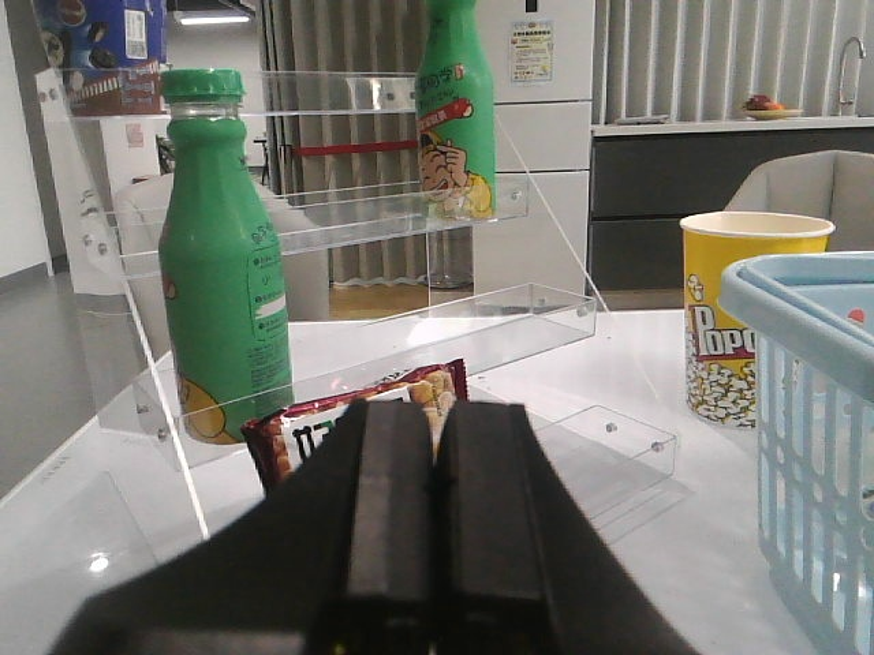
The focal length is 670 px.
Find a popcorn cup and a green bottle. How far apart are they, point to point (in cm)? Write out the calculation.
Popcorn cup: at (719, 300), depth ≈ 37.3 cm
Green bottle: at (221, 266), depth ≈ 35.7 cm
Offset across the image ≈ 27.1 cm
Depth offset = 37.3 − 35.7 = 1.6 cm
Distance = √(offset across the image² + depth offset²) = √(27.1² + 1.6²) = 27.1 cm
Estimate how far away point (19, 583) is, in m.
0.427
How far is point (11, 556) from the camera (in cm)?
45.3
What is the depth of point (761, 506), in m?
0.406
